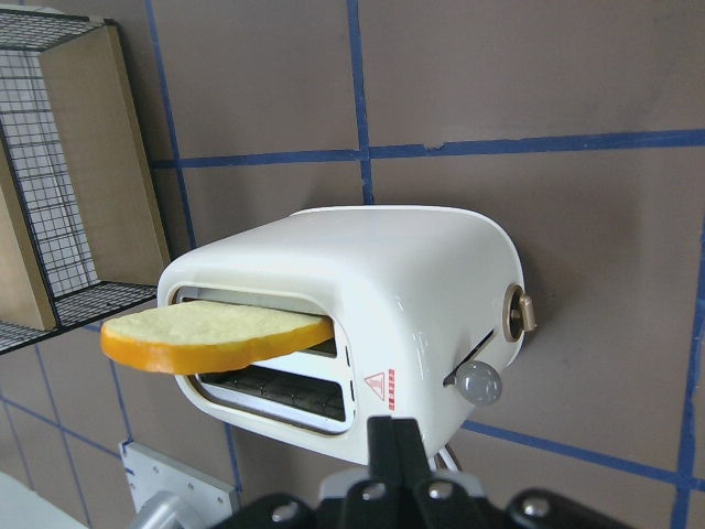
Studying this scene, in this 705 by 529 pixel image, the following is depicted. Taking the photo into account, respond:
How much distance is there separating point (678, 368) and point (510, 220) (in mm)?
148

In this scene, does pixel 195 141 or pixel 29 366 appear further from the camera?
pixel 29 366

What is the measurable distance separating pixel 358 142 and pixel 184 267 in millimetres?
176

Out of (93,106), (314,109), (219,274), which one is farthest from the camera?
(93,106)

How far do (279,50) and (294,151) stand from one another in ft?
0.28

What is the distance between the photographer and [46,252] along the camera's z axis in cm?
71.7

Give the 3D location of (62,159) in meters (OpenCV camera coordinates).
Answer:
(-0.383, -0.132, 0.655)

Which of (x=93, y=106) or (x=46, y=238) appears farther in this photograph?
(x=46, y=238)

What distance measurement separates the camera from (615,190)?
0.33 metres

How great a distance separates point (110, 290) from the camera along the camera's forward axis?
640mm

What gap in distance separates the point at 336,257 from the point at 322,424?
0.347 feet

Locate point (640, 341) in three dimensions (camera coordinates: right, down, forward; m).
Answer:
(0.192, 0.055, 0.347)

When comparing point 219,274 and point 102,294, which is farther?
point 102,294

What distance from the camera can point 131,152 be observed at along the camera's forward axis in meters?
0.57

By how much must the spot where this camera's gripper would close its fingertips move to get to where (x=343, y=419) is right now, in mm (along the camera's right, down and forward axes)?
(-20, 35, 146)

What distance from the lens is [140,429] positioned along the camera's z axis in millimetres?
787

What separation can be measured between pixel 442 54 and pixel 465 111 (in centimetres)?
4.4

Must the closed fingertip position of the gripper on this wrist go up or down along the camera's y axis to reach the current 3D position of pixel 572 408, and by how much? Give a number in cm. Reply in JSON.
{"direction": "down", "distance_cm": 5.2}

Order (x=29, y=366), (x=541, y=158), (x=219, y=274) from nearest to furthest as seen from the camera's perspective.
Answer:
1. (x=219, y=274)
2. (x=541, y=158)
3. (x=29, y=366)

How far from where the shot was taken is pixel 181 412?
2.313ft

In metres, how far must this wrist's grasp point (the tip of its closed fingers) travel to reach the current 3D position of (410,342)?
0.10

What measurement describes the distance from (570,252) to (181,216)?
16.51 inches

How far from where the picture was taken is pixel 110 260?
2.163 feet

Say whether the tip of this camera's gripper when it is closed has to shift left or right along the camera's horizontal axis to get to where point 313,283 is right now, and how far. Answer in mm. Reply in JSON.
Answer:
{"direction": "left", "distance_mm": 36}

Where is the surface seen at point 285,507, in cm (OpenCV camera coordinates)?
(-1.5, 5.0, 10.3)

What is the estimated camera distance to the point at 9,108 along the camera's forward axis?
68.5 cm

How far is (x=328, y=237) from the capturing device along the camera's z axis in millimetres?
338
